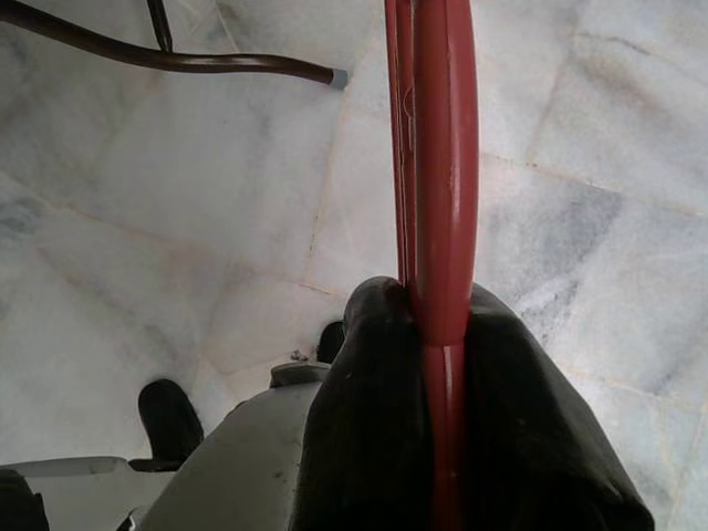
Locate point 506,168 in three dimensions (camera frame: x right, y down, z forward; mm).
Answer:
(211, -133, 627)

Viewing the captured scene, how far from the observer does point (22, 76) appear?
2.121 ft

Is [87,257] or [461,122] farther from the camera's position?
[87,257]

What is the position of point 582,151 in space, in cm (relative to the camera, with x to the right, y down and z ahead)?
(31.8, -15.7, 62.6)

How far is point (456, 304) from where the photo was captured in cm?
6.6

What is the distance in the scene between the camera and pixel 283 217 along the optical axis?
0.63 meters

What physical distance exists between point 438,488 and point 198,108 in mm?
669

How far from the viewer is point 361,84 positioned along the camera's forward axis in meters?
0.63

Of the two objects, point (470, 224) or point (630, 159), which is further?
point (630, 159)

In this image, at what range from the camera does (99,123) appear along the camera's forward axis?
2.103 feet

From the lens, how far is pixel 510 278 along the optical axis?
0.62 meters

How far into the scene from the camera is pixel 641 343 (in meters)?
0.62

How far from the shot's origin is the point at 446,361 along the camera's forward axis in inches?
2.62

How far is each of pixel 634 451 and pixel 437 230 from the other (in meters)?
0.72

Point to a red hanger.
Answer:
(443, 166)

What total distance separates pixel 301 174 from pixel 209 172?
5.14 inches

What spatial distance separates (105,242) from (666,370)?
80.2cm

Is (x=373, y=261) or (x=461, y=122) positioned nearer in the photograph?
(x=461, y=122)
